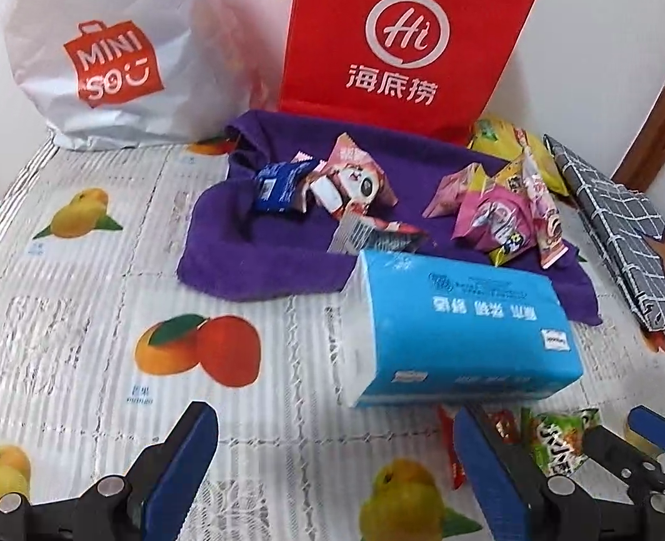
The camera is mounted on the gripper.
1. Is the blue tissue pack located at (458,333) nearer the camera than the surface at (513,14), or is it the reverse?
The blue tissue pack located at (458,333)
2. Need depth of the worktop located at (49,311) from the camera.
8.7 inches
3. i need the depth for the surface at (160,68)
11.5 inches
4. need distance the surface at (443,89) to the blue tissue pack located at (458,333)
11.3 inches
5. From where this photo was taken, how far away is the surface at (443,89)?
14.6 inches
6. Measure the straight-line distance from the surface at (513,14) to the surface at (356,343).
14.0 inches
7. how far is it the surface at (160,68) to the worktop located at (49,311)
9.0 inches
